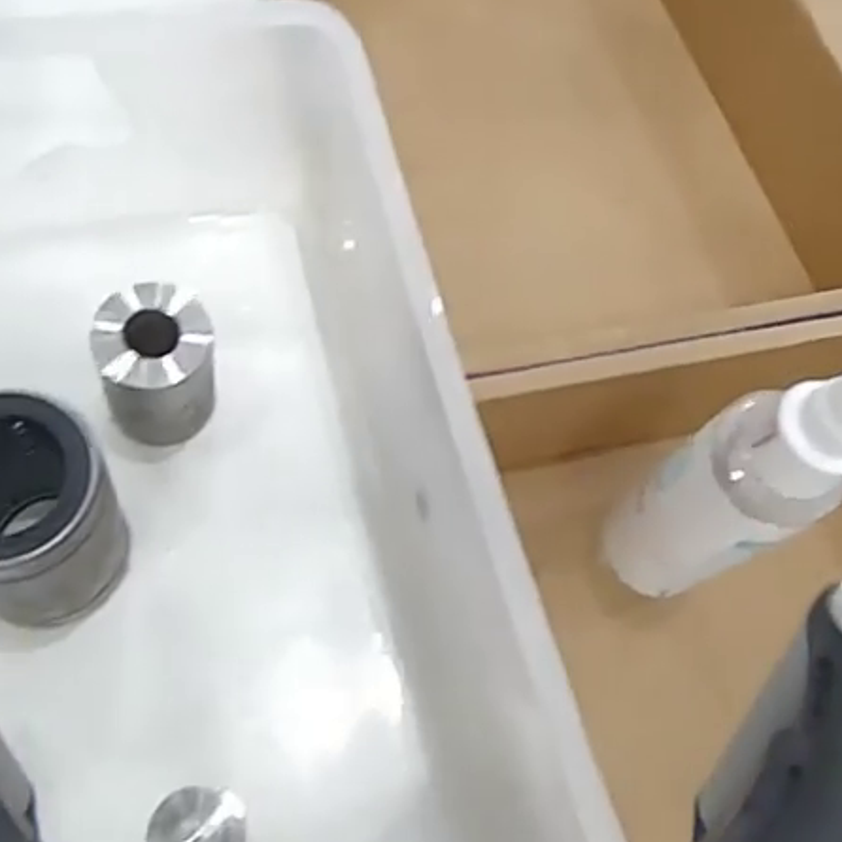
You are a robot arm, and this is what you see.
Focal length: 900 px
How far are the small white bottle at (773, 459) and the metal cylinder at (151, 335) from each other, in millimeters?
About 190 millimeters, straight-line.
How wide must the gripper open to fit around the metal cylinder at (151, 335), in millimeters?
roughly 35 millimeters
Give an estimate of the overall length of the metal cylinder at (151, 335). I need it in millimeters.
It's 55 millimeters long.
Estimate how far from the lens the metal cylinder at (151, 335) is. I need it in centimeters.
The depth is 29.0 centimeters.
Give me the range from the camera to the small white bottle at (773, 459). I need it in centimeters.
Its depth is about 22.9 centimeters.
